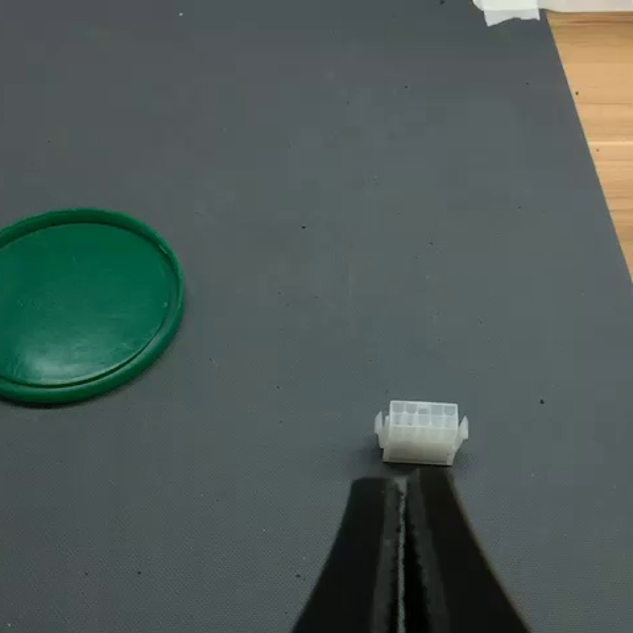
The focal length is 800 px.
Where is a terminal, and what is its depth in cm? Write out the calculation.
Pixel: (422, 430)
Edges: (374, 429), (467, 436)
Apparent size = √((467 - 374)² + (436 - 429)²) = 93 px
True size ≈ 3.1 cm
Distance = focal length · true size / apparent size = 800 · 3.1 / 93 = 26.7 cm
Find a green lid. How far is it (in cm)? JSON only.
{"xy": [63, 301], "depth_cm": 30.3}
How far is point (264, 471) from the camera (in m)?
0.270
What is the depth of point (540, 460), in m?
0.276
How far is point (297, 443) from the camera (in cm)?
27.6
